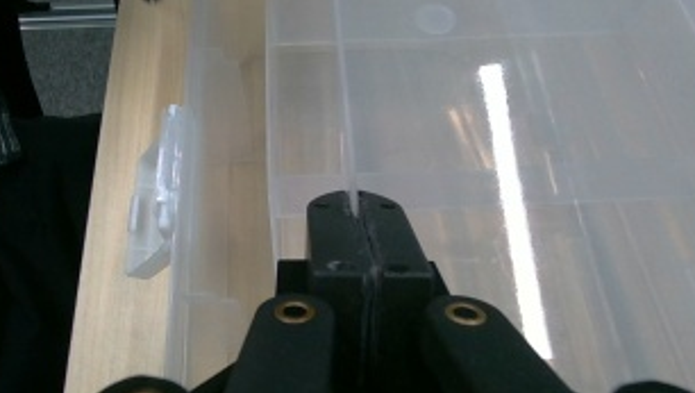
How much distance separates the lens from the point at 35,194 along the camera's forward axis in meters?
0.360

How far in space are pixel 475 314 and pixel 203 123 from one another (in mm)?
185

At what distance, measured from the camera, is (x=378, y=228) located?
3.74 inches

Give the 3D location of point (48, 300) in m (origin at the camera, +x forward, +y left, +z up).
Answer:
(0.338, 0.216, -0.076)

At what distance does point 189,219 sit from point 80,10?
1.308 metres

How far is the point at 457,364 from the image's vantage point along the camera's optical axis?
0.209 feet

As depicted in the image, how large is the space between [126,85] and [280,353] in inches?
13.22

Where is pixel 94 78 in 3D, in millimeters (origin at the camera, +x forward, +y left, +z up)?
(1139, 613, 286)

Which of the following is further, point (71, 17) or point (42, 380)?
point (71, 17)

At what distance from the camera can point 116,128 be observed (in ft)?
1.073

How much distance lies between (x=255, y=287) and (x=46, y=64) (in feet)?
3.843

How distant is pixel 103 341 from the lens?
0.858ft

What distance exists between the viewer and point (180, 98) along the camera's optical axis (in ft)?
1.125

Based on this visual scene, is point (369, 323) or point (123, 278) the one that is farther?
point (123, 278)

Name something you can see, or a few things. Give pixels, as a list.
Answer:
- clear inner tray [525, 151]

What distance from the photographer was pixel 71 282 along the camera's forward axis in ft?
1.139

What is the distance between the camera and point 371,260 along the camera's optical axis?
0.087 m

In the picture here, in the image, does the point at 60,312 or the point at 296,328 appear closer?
the point at 296,328
